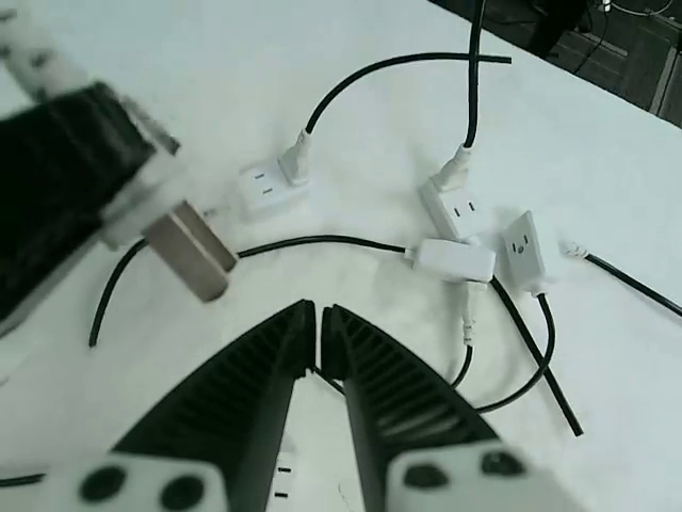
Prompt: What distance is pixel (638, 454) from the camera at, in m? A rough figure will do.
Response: Roughly 0.30m from the viewpoint.

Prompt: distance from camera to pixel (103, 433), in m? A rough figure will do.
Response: The camera is 0.28m from pixel (103, 433).

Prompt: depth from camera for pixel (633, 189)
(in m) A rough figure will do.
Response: Looks like 0.38m.

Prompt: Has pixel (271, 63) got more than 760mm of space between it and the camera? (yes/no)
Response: no

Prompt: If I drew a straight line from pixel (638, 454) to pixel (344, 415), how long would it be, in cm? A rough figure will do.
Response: 19cm

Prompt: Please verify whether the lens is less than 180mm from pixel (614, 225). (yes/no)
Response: no

